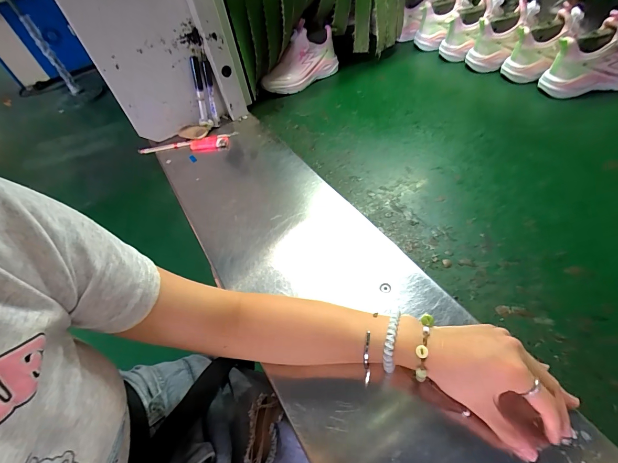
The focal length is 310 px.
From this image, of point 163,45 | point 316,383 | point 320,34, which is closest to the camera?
point 316,383

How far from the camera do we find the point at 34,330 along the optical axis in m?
0.18

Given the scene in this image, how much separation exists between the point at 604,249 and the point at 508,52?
586 millimetres

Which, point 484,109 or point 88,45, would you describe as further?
point 484,109

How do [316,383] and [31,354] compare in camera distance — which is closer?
[31,354]

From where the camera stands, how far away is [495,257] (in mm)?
440

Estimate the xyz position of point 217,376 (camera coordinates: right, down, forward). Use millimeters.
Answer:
(-123, 195, 417)

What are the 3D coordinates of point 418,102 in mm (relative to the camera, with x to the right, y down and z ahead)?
(260, -304, 734)

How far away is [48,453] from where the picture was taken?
0.624 ft

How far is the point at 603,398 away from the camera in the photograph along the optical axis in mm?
324

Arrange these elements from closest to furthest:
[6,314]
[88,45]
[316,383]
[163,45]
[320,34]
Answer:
[6,314], [316,383], [88,45], [163,45], [320,34]

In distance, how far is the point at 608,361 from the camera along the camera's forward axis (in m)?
0.34

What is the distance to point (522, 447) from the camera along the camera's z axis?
272mm

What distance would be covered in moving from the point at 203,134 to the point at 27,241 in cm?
55.7

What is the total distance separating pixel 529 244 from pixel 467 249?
0.09 meters

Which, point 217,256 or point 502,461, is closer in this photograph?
point 502,461

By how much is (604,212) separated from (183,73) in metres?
0.78

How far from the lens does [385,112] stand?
2.316ft

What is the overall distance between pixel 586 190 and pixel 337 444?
53.9cm

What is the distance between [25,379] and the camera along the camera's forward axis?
0.562 feet

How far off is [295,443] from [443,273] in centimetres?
28.6

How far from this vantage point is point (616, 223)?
45.8 centimetres

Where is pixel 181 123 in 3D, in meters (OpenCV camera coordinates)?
(-0.290, -0.246, 0.706)
